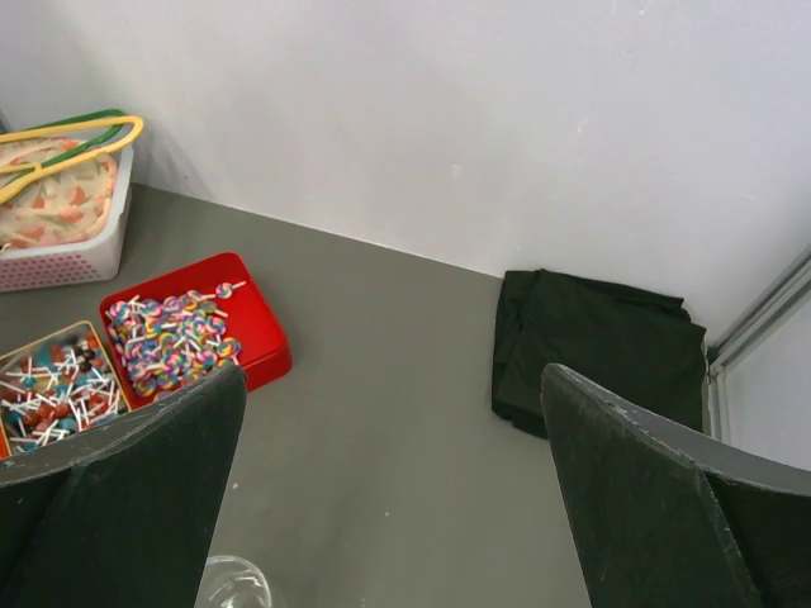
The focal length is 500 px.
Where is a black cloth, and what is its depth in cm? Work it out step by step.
Position in the image: (596, 348)
Opposite edges: (493, 351), (705, 360)
Span in pixels = √((705 − 493)² + (360 − 351)²) = 212 px
Real span ≈ 26.0 cm
Distance from the camera = focal length × real span ÷ span in pixels = 500 × 26.0 ÷ 212 = 61.3 cm
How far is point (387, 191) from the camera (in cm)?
69.3
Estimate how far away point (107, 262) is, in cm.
67.1
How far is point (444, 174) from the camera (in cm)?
64.2
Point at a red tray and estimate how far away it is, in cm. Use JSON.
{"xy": [261, 323], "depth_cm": 66.9}
